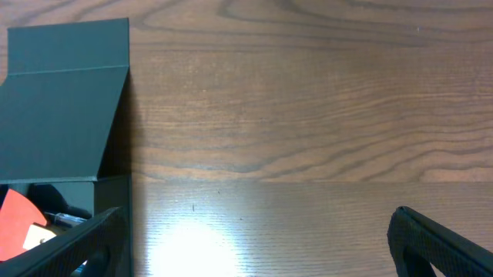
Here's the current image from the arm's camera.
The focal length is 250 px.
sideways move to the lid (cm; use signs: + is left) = 27.7
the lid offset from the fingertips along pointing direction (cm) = 29.8
